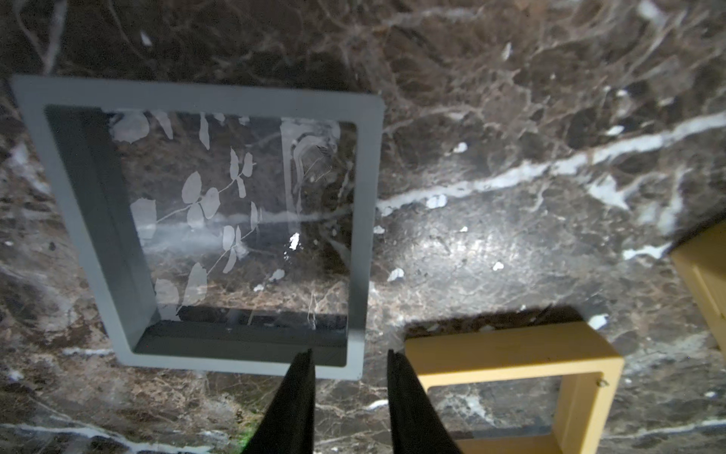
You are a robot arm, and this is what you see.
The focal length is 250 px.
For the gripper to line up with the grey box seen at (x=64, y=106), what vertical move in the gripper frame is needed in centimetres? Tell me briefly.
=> Target offset 8.2 cm up.
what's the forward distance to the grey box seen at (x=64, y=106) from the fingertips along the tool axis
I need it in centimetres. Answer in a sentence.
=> That'd be 2.4 cm.
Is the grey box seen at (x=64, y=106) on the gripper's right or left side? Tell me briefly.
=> Should be left.
